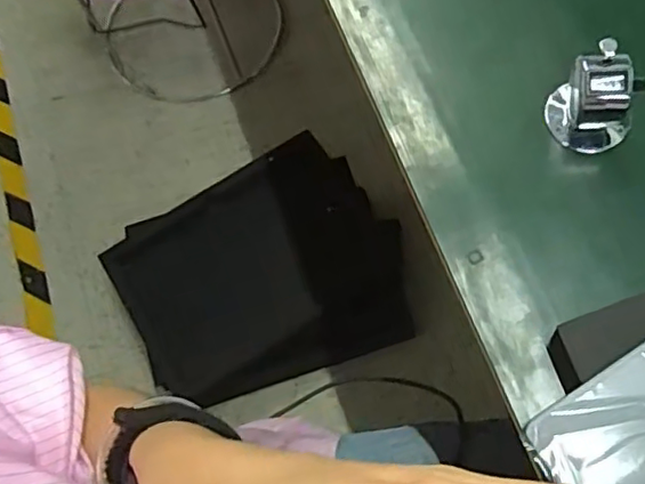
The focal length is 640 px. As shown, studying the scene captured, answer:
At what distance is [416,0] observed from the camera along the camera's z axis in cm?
47.2

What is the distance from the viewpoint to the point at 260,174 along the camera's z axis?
111.9 centimetres

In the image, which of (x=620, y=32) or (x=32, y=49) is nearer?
(x=620, y=32)

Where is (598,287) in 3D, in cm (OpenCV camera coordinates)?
(16.6, 2.7, 37.0)

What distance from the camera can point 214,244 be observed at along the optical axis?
3.678 feet

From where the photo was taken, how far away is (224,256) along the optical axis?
3.675ft

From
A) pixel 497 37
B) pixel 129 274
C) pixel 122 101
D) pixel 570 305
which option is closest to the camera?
pixel 570 305

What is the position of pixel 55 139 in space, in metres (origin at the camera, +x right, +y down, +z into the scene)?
(-0.558, -0.214, 1.432)

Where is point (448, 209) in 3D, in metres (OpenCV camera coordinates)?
(0.080, -0.021, 0.403)

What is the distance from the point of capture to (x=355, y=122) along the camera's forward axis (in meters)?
1.563

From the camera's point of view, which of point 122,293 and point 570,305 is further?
point 122,293

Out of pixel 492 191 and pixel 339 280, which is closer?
pixel 492 191

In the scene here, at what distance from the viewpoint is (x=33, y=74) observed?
1.516 meters

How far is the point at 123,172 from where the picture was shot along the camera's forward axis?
4.349 ft

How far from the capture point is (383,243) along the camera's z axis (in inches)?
44.05

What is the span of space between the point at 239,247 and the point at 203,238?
0.200 feet

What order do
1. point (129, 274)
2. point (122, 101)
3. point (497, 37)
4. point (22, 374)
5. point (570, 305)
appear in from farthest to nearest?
point (122, 101) > point (129, 274) > point (497, 37) > point (570, 305) > point (22, 374)

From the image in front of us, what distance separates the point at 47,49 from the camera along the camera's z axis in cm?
155.8

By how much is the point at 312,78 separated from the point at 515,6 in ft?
3.774

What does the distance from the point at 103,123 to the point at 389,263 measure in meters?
0.705

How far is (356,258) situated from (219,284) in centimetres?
23.9

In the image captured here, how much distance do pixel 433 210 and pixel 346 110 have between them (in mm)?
1197

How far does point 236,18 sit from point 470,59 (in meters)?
0.945
